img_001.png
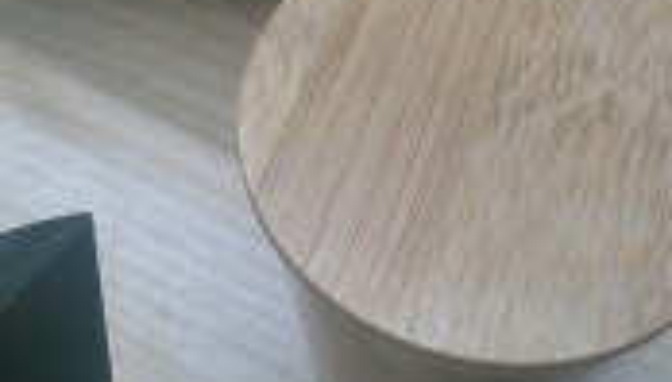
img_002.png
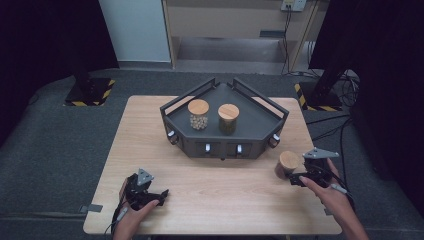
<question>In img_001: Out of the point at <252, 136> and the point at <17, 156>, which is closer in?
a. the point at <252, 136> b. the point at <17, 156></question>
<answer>a.</answer>
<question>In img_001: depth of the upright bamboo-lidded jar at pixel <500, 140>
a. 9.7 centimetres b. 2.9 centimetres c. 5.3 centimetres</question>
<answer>a.</answer>
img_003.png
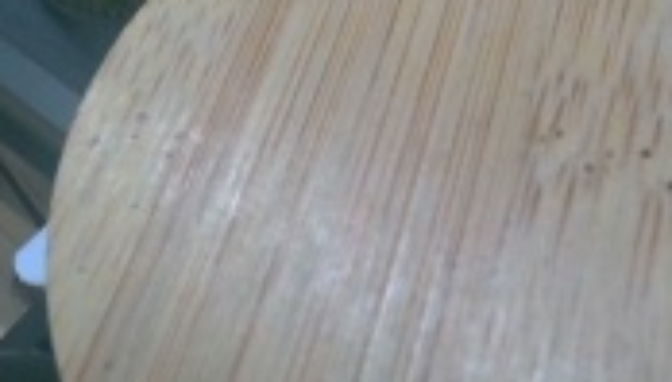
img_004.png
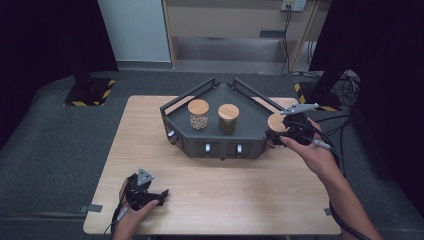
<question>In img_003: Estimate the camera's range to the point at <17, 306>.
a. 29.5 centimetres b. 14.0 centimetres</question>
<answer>a.</answer>
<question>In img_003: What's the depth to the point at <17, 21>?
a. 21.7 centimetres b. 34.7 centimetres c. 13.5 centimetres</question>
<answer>a.</answer>
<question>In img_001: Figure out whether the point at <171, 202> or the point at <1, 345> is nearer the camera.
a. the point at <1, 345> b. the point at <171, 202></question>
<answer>a.</answer>
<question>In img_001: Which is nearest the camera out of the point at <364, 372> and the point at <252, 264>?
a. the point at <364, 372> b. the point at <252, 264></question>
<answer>a.</answer>
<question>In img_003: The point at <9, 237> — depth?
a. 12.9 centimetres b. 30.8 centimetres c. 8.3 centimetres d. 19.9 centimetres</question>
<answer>b.</answer>
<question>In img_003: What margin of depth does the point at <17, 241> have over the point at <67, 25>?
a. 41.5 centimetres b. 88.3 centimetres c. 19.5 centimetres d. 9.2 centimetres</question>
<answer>d.</answer>
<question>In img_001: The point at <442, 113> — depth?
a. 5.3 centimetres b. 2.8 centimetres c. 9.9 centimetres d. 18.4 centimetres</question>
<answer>c.</answer>
